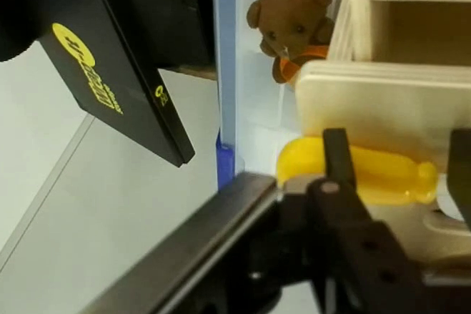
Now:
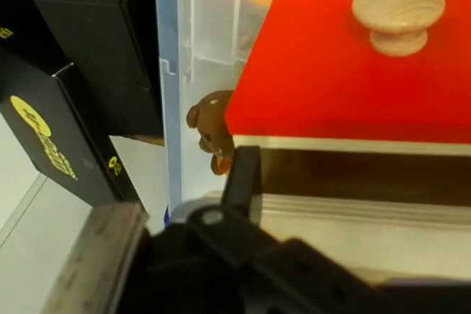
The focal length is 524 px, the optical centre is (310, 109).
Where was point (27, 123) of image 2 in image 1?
[69, 53]
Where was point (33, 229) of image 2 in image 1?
[76, 178]
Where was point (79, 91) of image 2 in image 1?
[124, 11]
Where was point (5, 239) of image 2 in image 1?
[50, 188]
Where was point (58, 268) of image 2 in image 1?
[102, 215]
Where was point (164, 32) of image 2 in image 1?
out of view
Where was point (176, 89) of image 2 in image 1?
out of view
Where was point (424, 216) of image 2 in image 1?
out of view
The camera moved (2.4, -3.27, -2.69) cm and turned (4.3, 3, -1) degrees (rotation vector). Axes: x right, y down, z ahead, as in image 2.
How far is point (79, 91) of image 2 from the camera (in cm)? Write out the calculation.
In image 1: (124, 11)
Lens distortion: small
Without the rotation = (124, 11) rotated by (-4.3, -3, 1) degrees = (96, 46)
Parallax in y = 46 − 91 = -45 px
Pixels from centre = 46 − 109 = -63 px
Depth = (focal length × move down − pixels from centre × move ahead) ÷ parallax = (524 × (-3.27) − (-63) × (-2.69)) ÷ (-45) = (-1713.48 − 169.47) ÷ (-45) = -1882.95 ÷ (-45) = 41.8 cm
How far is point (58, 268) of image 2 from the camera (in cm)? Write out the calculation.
In image 1: (102, 215)
Lens distortion: small
Without the rotation = (102, 215) rotated by (-4.3, -3, 1) degrees = (63, 256)
Parallax in y = 256 − 268 = -12 px
Pixels from centre = 256 − 109 = 147 px
Depth = (focal length × move down − pixels from centre × move ahead) ÷ parallax = (524 × (-3.27) − 147 × (-2.69)) ÷ (-12) = (-1713.48 − (-395.43)) ÷ (-12) = -1318.05 ÷ (-12) = 109.8 cm
